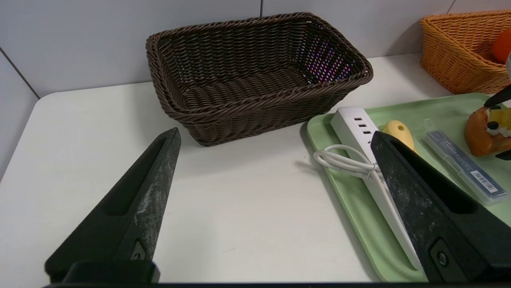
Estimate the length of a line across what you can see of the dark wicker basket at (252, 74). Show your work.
Real size ≈ 19.0 cm
Opposite edges: (248, 18), (275, 129)
Apparent size = √((275 - 248)² + (129 - 18)²) = 114 px
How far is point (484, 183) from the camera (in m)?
0.34
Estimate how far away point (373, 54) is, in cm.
56.3
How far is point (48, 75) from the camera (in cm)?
42.6
